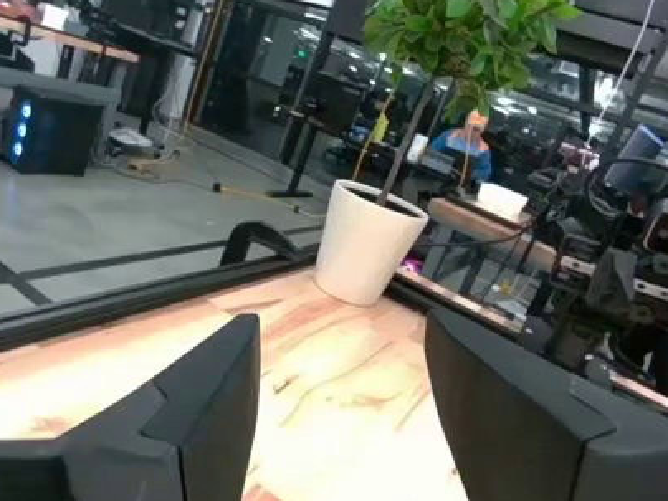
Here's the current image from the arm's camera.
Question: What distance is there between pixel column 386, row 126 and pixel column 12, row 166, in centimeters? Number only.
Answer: 240.8

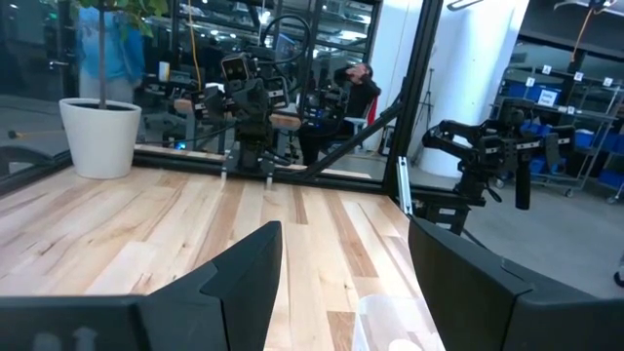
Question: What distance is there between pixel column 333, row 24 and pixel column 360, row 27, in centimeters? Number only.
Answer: 32.6

